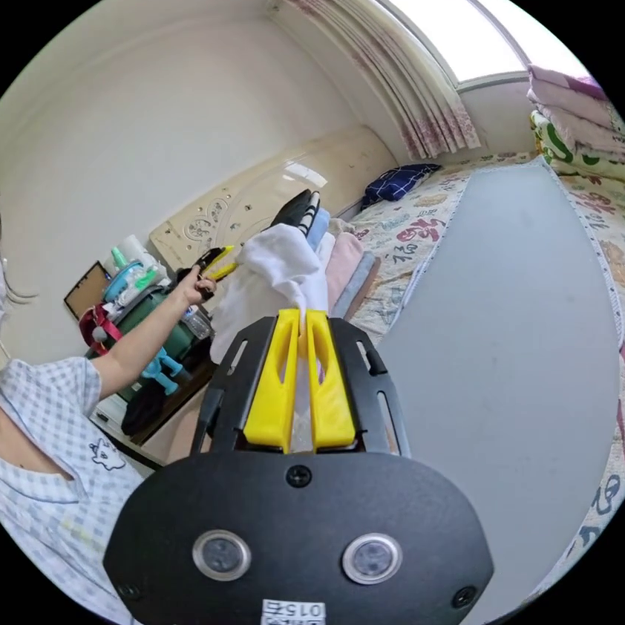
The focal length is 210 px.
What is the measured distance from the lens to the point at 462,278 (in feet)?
1.516

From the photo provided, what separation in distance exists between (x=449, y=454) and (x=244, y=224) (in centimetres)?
148.3

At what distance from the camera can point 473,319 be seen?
36.5 centimetres

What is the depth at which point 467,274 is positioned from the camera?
462mm

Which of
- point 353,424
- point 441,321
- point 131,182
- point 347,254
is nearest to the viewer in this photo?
point 353,424

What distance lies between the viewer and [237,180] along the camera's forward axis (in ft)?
4.162

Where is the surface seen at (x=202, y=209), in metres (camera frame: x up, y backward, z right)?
(0.692, -1.186, -0.724)

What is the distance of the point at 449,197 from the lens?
2.975 feet

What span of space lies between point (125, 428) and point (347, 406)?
120.2 cm

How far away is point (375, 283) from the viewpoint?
709 mm

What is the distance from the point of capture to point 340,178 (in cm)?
158.6

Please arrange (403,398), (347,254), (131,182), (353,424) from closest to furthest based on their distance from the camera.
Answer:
(353,424)
(403,398)
(347,254)
(131,182)

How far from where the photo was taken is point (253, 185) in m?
1.312

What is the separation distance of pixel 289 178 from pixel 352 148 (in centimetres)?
80.8

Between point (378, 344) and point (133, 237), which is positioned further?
point (133, 237)

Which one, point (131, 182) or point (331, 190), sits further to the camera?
point (331, 190)

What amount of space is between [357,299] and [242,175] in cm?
129.8

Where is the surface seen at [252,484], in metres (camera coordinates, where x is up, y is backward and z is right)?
(-0.043, -0.041, -0.015)

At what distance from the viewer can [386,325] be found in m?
0.512

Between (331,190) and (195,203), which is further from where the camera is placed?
(331,190)

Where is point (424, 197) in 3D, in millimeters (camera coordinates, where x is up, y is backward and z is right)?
(709, -1092, 703)

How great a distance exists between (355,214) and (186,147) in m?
1.420

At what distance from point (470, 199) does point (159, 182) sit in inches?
72.39
